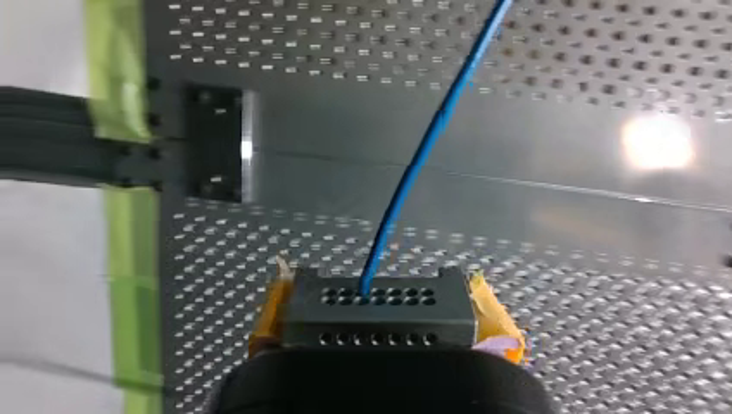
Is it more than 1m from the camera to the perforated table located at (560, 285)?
no
